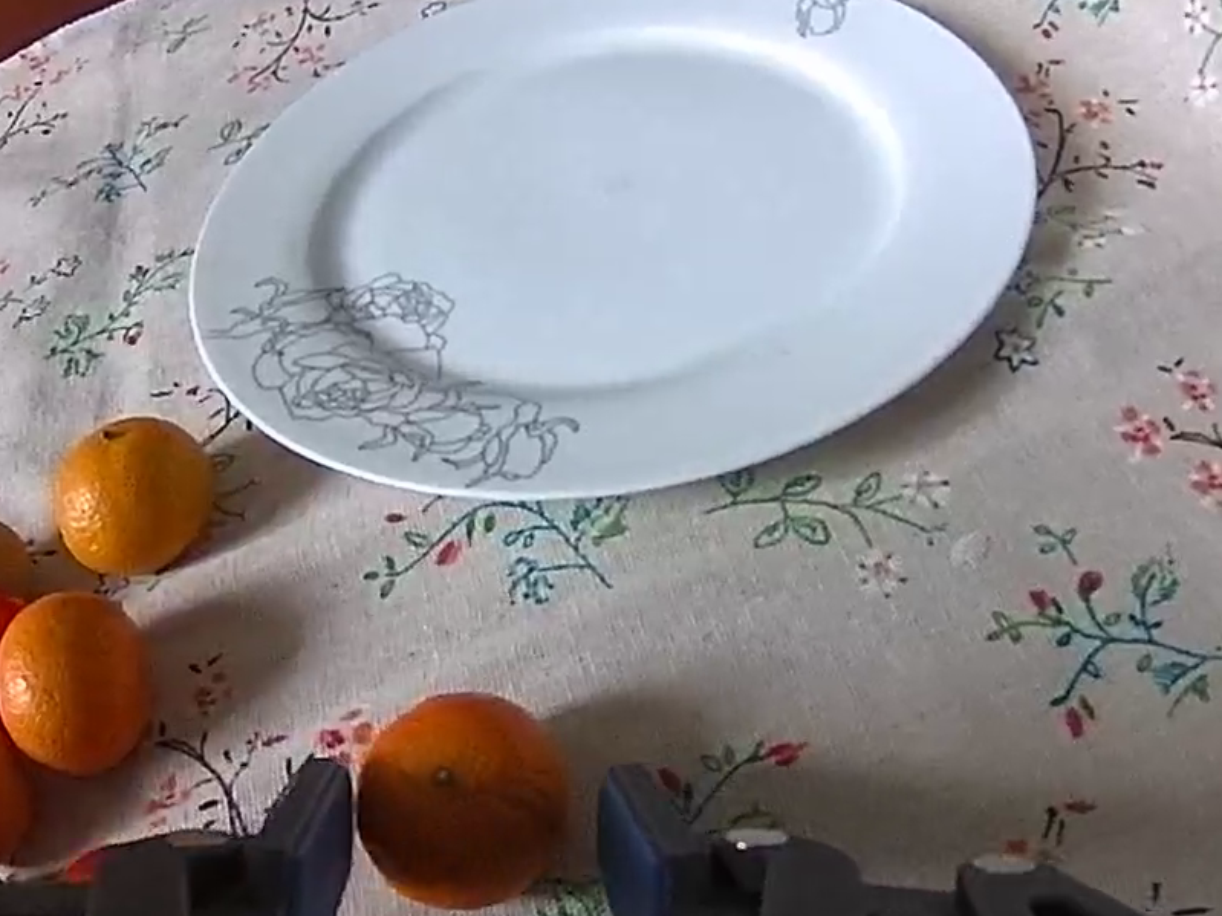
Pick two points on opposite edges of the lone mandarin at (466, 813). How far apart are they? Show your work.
Physical size ~ 3.2 cm
Edges: (466, 693), (466, 910)
Apparent size = 910 - 693 = 217 px
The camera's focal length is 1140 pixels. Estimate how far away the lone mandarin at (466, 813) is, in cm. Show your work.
Depth = focal length * physical size / apparent size = 1140 * 3.2 / 217 = 16.8 cm
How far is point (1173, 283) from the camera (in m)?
0.205
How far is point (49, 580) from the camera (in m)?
0.245
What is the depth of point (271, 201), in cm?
29.2
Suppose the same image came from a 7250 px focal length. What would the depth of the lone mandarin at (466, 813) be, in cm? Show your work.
Depth = focal length * physical size / apparent size = 7250 * 3.2 / 217 = 106.9 cm
